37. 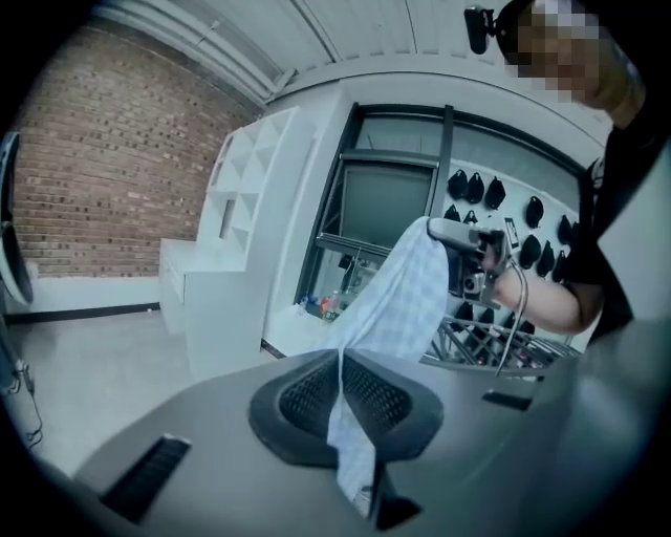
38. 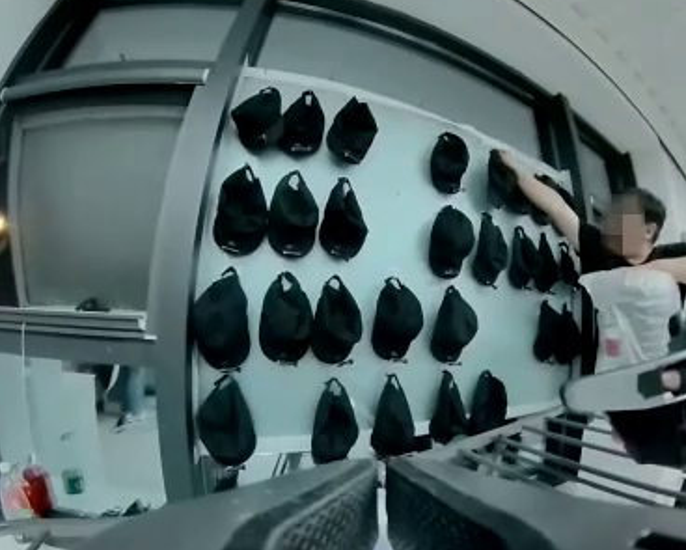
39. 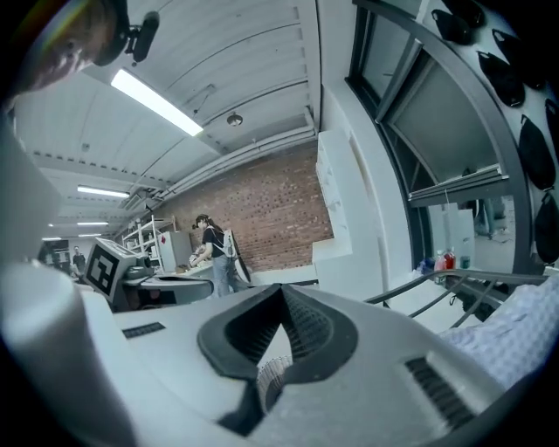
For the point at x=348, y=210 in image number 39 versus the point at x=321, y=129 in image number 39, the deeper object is the point at x=321, y=129 in image number 39.
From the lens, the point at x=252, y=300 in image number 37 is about 40 in away.
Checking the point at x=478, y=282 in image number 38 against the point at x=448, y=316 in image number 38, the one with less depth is the point at x=448, y=316 in image number 38.
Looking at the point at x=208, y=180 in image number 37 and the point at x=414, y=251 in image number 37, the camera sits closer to the point at x=414, y=251 in image number 37.
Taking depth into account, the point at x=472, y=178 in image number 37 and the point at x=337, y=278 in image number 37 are 58 in apart.
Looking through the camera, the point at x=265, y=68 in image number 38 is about 40 in away.
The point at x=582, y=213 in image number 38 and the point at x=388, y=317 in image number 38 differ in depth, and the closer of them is the point at x=388, y=317 in image number 38.
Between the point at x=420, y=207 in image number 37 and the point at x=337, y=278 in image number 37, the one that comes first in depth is the point at x=420, y=207 in image number 37.
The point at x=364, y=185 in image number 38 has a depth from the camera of 37 in.
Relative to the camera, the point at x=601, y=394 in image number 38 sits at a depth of 5 in.
